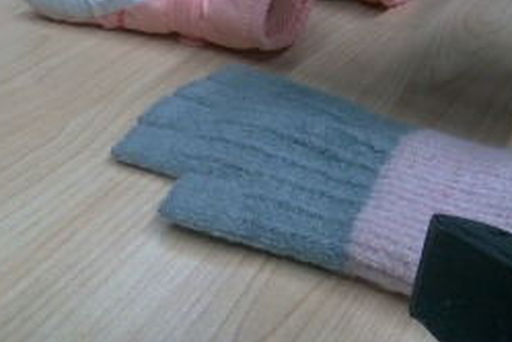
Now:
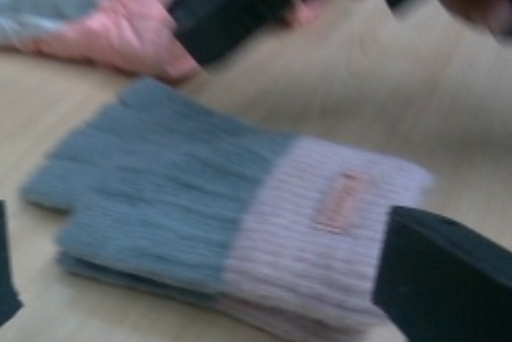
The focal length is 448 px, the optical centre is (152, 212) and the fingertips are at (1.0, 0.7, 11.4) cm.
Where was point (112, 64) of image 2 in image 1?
[200, 38]
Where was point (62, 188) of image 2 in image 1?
[154, 151]
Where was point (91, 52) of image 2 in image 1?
[178, 25]
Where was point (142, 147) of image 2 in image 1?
[237, 120]
